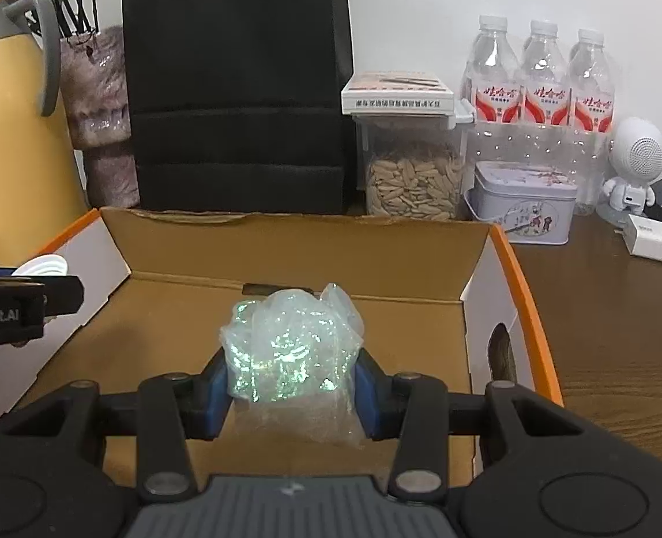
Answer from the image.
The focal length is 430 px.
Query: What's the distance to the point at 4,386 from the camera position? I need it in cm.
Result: 21.8 cm.
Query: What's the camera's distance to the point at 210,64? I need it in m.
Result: The point at 210,64 sits about 0.400 m away.
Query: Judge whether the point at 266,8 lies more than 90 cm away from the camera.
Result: no
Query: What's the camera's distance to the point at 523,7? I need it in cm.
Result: Looks like 40.0 cm.
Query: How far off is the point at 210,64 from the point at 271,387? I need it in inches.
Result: Close to 15.3 in.
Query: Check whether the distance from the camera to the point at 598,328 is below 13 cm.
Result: no
